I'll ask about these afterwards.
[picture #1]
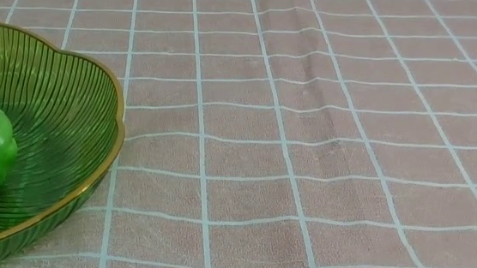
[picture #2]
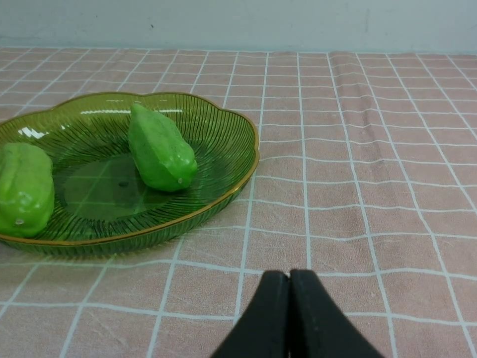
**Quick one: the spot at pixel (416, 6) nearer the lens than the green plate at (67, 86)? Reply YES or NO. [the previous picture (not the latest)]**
NO

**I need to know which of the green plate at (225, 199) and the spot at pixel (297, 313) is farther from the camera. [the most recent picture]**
the green plate at (225, 199)

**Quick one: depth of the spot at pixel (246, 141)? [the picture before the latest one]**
46.7 centimetres

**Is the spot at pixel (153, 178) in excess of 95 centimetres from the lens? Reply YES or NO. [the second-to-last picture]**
NO

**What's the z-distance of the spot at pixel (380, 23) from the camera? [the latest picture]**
70.8 centimetres

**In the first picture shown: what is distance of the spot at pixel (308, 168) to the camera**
44.6 centimetres

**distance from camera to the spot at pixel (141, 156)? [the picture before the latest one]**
44.2 centimetres

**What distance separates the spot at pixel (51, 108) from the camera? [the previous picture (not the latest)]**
44.8 centimetres

